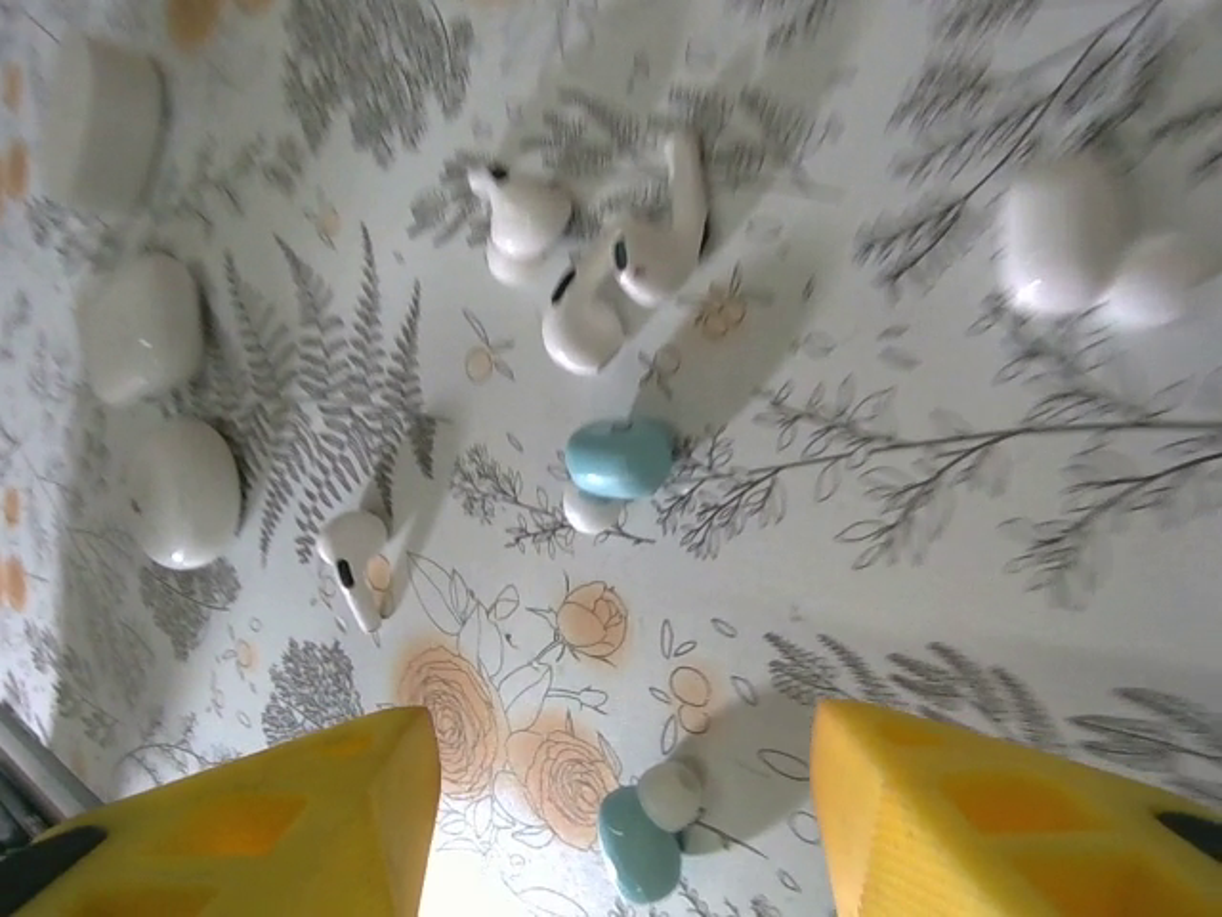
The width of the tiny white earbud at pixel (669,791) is 1.3cm.
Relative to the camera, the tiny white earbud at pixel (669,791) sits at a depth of 14.7cm.
